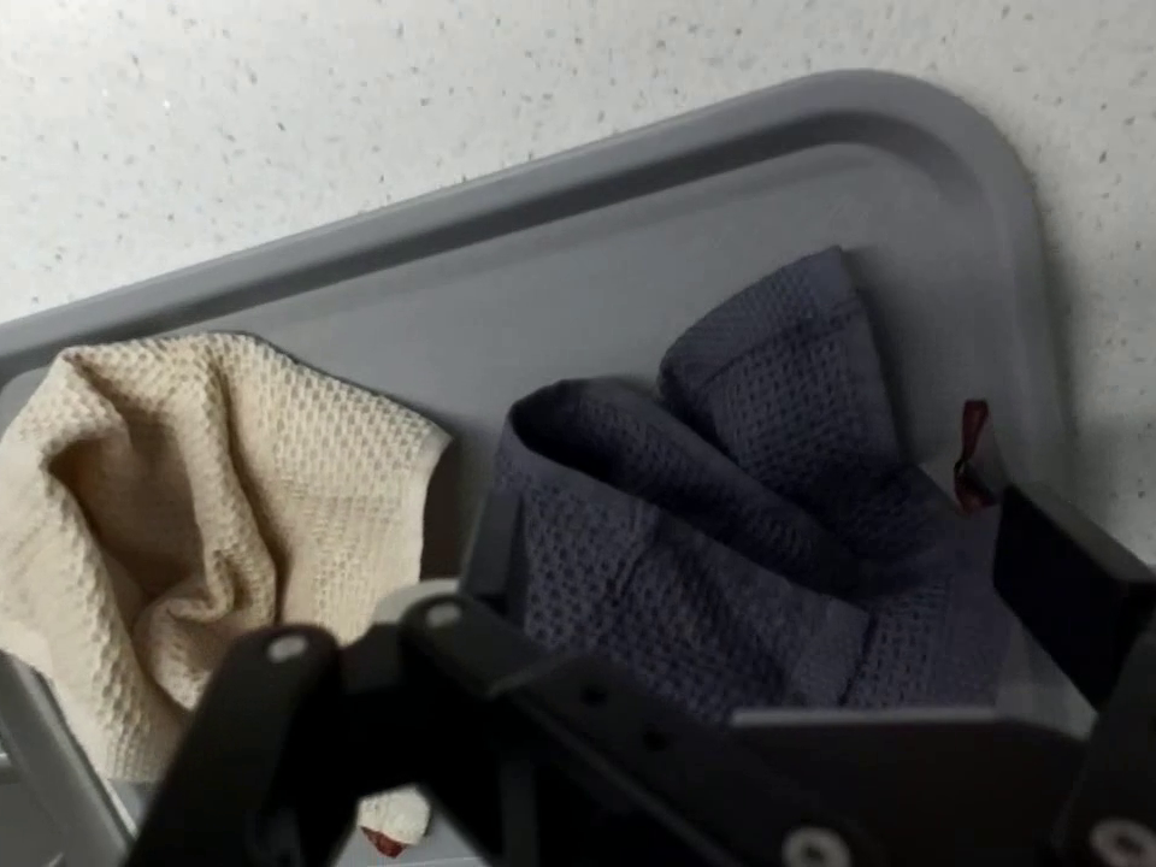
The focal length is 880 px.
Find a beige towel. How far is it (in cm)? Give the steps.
Position in the image: (178, 506)
Opposite edges: (21, 663), (340, 377)
Span in pixels = sqrt((340 - 21)**2 + (663 - 377)**2) = 428 px
Actual span ~ 16.0 cm
Depth = focal length * actual span / span in pixels = 880 * 16.0 / 428 = 32.9 cm
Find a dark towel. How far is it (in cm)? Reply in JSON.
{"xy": [685, 590], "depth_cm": 25.4}
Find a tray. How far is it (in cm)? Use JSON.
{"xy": [564, 299], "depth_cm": 29.4}
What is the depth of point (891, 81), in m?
0.25
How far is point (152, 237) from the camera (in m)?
0.31
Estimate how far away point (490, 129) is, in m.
0.28
